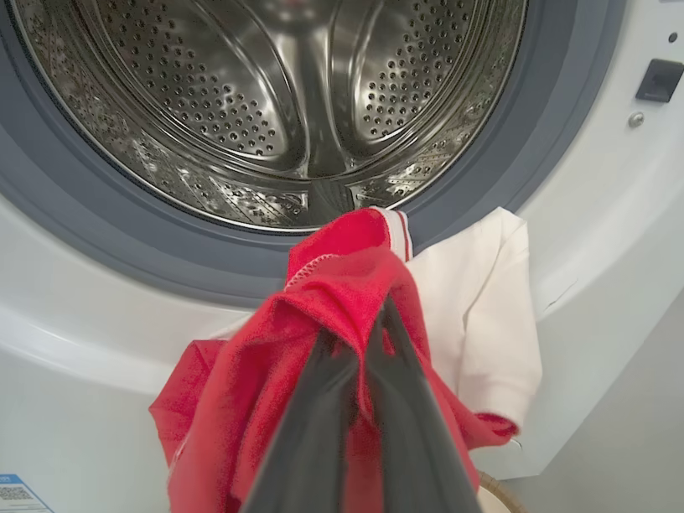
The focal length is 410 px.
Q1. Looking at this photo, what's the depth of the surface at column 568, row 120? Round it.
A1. 9 in

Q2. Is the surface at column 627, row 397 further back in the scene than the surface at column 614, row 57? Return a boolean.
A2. true

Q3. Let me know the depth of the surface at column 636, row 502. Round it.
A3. 19 in

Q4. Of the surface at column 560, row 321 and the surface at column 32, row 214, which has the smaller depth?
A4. the surface at column 32, row 214

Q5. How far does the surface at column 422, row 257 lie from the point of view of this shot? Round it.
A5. 10 in

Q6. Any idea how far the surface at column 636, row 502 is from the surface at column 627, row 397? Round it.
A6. 7 in

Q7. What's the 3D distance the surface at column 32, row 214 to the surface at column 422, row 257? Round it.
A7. 9 in

